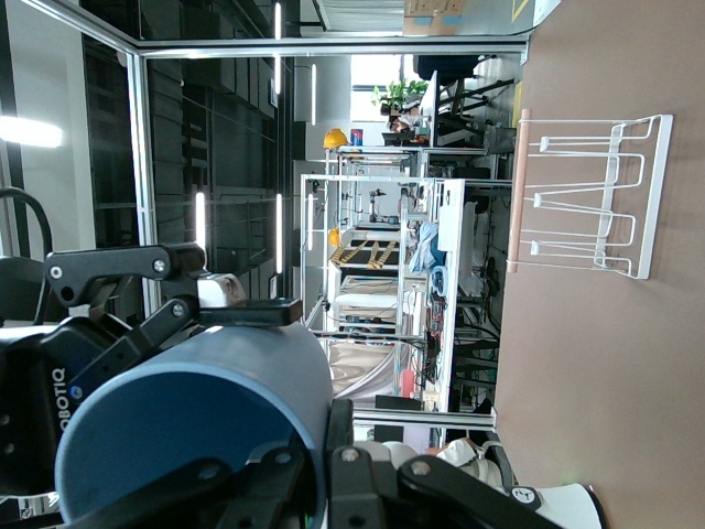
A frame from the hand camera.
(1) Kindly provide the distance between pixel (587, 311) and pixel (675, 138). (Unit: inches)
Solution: 13.8 in
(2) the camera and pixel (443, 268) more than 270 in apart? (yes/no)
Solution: no
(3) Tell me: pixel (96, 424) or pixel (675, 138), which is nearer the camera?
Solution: pixel (96, 424)
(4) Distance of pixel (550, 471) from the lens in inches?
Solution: 37.7 in
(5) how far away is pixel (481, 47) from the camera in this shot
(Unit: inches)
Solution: 48.3 in
